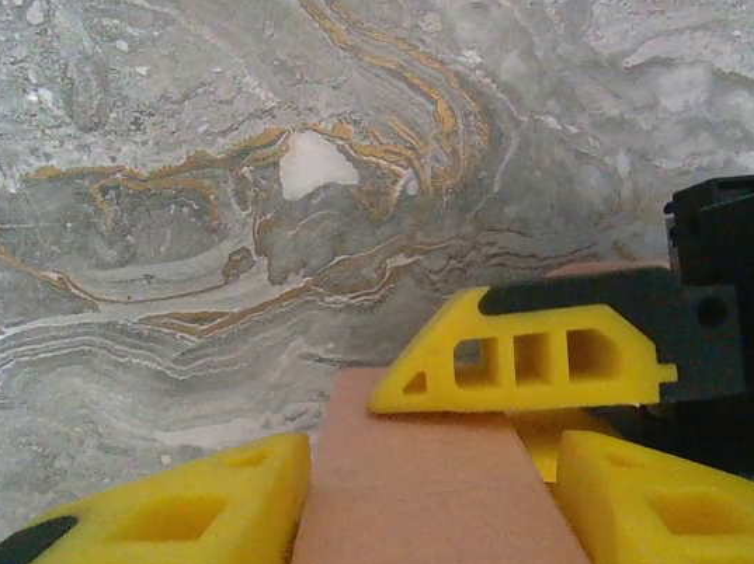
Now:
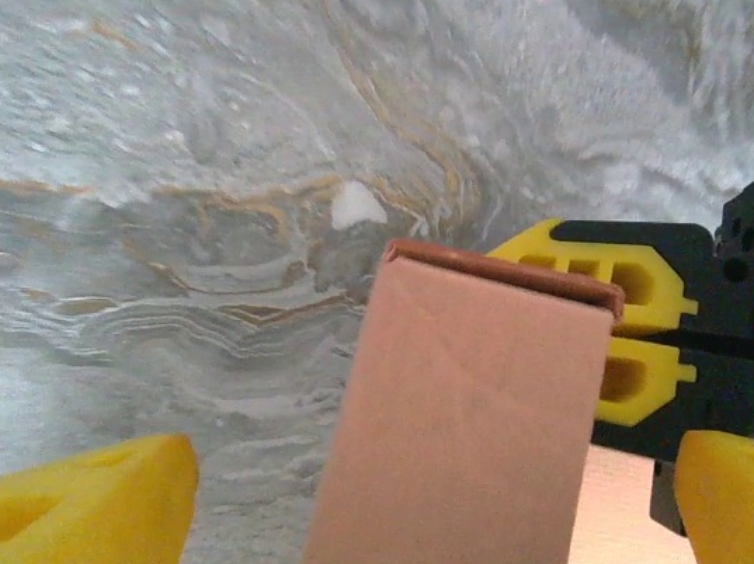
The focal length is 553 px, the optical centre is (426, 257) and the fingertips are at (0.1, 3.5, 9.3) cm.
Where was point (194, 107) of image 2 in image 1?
[62, 52]
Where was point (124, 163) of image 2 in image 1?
out of view
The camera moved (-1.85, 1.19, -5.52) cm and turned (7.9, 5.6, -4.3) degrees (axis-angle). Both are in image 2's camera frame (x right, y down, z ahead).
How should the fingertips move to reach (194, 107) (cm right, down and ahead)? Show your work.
Same point in image 1: (62, 52)
Lens distortion: small
Corrected for the turn = (62, 52) rotated by (-7.9, -5.6, 4.3) degrees = (13, 95)
Disparity in x = 13 - 194 = -181 px
Pixels from centre = 13 - 426 = -413 px
Depth = (focal length * move right - pixels from centre * move ahead) / disparity = (553 * (-1.85) - (-413) * (-5.52)) / (-181) = (-1023.05 - 2279.76) / (-181) = -3302.81 / (-181) = 18.2 cm
Right of the camera = (x - centre x) * depth / focal length = (194 - 426) * 18.2 / 553 = -7.6 cm
Down from the camera = (y - centre y) * depth / focal length = (107 - 257) * 18.2 / 553 = -4.9 cm
Offset = (right, down, depth) - fingertips = (-7.6, -4.9, 18.2) - (0.1, 3.5, 9.3) = (-7.7, -8.4, 8.9) cm
Between the fingers? no
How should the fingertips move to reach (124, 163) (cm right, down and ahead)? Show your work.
Same point in image 1: out of view, so can't triangulate
Depth by eye ≈ 17.3 cm
Right of the camera ≈ -9.6 cm
Down from the camera ≈ -3.0 cm
Offset = (right, down, depth) - fingertips = (-9.6, -3.0, 17.3) - (0.1, 3.5, 9.3) = (-9.7, -6.5, 8.0) cm
Between the fingers? no
